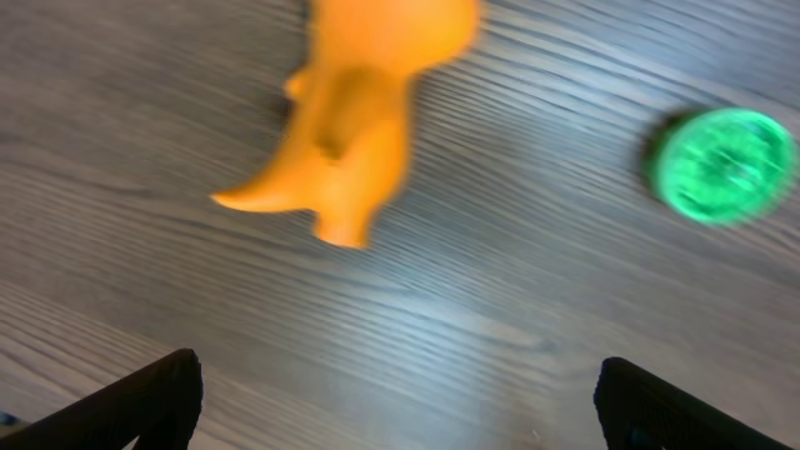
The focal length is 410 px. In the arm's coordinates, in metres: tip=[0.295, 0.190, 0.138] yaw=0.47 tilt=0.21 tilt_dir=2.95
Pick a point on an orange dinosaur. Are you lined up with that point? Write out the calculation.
Orange dinosaur: at (334, 174)
Where the gripper would land: (441, 204)
Offset right in the picture ~ -0.039 m
Offset up in the picture ~ 0.030 m
Picture right, in the arm's axes = (cos(yaw), sin(yaw)) = (cos(0.47), sin(0.47)) = (0.892, 0.453)
Picture up, in the arm's axes = (-sin(yaw), cos(yaw)) = (-0.453, 0.892)
Move = offset right * picture right + offset up * picture up = -0.039 * (0.892, 0.453) + 0.030 * (-0.453, 0.892) = (-0.048, 0.009) m
New position = tip + move = (0.295, 0.190) + (-0.048, 0.009) = (0.247, 0.199) m
Distance to move = sqrt((-0.048)**2 + 0.009**2) = 0.049 m
Lined up (within 0.02 m)? 0.049 >= 0.02, so no
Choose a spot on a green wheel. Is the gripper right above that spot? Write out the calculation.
Green wheel: at (723, 160)
Where the gripper would land: (441, 204)
Offset right in the picture ~ 0.126 m
Offset up in the picture ~ 0.034 m
Picture right, in the arm's axes = (cos(yaw), sin(yaw)) = (cos(0.47), sin(0.47)) = (0.892, 0.453)
Picture up, in the arm's axes = (-sin(yaw), cos(yaw)) = (-0.453, 0.892)
Move = offset right * picture right + offset up * picture up = 0.126 * (0.892, 0.453) + 0.034 * (-0.453, 0.892) = (0.097, 0.087) m
New position = tip + move = (0.295, 0.190) + (0.097, 0.087) = (0.392, 0.277) m
Distance to move = sqrt(0.097**2 + 0.087**2) = 0.130 m
Lined up (within 0.02 m)? 0.130 >= 0.02, so no
